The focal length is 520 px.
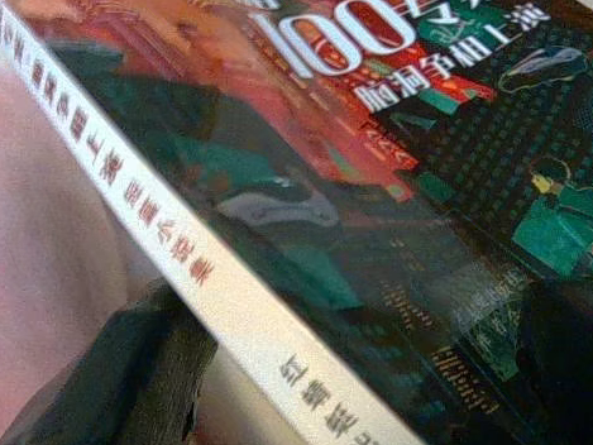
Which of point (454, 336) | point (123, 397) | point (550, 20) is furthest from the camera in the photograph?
point (550, 20)

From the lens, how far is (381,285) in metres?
0.089

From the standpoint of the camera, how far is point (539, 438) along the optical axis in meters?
0.078

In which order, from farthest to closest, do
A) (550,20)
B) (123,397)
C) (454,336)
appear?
(550,20) > (454,336) > (123,397)

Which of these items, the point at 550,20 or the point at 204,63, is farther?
the point at 550,20

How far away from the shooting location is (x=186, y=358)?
0.075 meters

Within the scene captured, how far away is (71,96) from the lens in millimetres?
85

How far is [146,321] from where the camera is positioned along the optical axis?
0.226 ft

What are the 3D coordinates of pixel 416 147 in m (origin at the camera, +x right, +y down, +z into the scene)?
(0.027, -0.017, 0.115)

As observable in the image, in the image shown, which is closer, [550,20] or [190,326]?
[190,326]

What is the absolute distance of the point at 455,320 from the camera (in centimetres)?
9.2

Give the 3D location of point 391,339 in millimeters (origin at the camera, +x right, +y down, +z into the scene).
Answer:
(15, 18, 79)

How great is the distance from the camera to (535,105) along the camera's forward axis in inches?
4.88

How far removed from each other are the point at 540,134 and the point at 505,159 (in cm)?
1.2

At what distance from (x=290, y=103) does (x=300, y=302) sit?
56 millimetres

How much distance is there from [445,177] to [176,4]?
71mm

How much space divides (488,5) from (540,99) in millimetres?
34

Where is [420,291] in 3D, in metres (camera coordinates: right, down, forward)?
(0.023, 0.013, 0.093)

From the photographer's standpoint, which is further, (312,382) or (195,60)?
(195,60)

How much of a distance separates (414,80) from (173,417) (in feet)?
0.307

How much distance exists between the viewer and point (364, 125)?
11.5 cm

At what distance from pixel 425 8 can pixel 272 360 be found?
4.32 inches

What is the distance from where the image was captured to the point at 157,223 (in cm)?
7.5
